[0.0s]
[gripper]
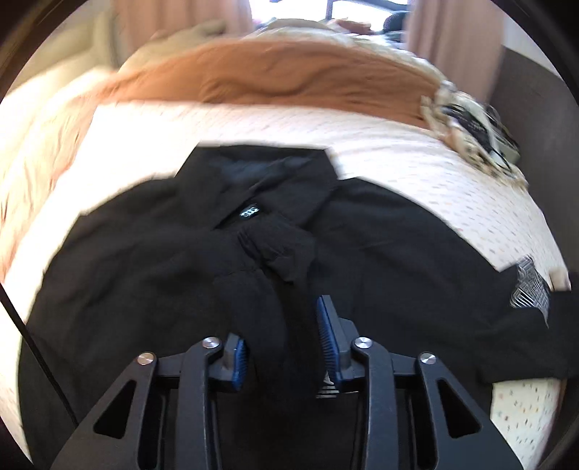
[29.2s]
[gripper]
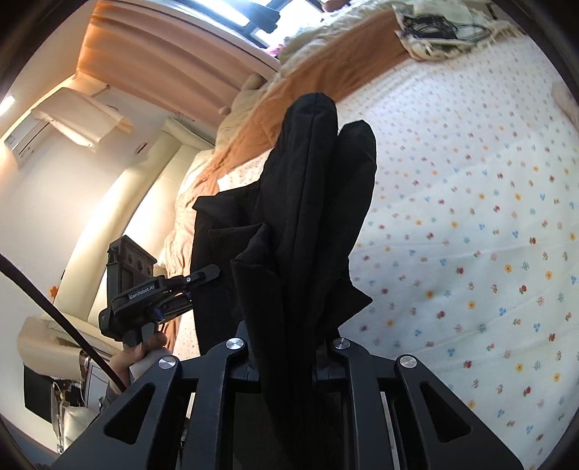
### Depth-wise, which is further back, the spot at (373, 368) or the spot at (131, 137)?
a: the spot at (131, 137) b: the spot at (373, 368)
a

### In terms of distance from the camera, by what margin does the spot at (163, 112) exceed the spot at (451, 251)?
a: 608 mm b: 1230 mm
b

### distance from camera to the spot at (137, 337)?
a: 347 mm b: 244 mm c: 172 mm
c

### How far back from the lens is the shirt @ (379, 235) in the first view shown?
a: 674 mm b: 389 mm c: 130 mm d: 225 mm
d

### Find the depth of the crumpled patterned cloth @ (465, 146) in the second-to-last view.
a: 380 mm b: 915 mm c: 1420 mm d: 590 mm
a

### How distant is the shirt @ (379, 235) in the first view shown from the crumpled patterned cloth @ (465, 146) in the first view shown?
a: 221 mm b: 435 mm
b

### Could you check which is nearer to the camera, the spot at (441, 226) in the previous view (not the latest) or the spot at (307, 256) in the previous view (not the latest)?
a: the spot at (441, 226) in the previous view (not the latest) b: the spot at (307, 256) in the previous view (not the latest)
b

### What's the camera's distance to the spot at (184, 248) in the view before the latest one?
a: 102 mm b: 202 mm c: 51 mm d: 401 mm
b

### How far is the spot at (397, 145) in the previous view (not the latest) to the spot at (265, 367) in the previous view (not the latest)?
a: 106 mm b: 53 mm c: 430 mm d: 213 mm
c

